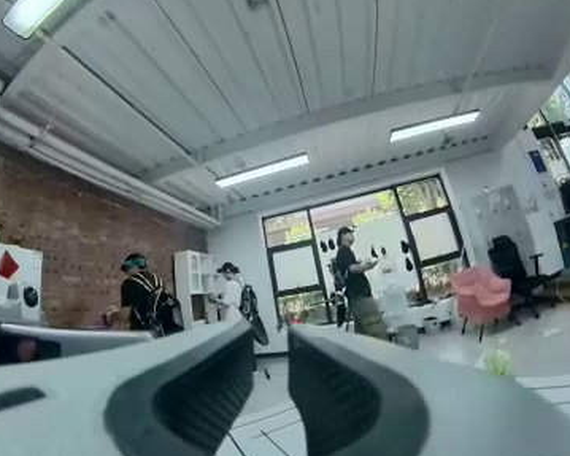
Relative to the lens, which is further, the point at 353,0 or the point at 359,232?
the point at 359,232

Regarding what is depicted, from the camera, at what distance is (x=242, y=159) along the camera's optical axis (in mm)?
3237

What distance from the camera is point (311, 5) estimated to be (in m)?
1.32

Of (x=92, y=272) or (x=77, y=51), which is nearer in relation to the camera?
(x=77, y=51)

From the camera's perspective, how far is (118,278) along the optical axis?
8.076 feet

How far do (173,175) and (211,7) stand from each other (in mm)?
2078

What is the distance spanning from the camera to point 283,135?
2.60 m

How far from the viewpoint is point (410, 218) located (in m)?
4.12

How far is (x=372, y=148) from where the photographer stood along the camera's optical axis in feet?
11.57

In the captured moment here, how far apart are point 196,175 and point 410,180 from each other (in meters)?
3.81

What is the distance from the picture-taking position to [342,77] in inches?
81.25

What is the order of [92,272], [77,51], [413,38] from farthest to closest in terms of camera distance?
[92,272] > [413,38] > [77,51]

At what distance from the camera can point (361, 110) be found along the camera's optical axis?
242.0cm

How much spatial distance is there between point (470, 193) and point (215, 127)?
14.133ft

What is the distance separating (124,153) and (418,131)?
11.736ft

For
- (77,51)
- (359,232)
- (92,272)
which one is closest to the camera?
(77,51)

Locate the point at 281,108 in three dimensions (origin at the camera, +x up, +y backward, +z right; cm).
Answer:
(128.5, -240.3, -2.9)

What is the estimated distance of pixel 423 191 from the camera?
13.597 ft

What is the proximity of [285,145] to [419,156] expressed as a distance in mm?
2668

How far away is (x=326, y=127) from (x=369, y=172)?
1.96 m

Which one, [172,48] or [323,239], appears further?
[323,239]

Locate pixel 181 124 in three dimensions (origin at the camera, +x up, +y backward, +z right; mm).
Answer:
(1114, -2332, -1122)

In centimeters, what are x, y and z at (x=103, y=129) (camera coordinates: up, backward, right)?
(102.4, -204.7, -193.0)
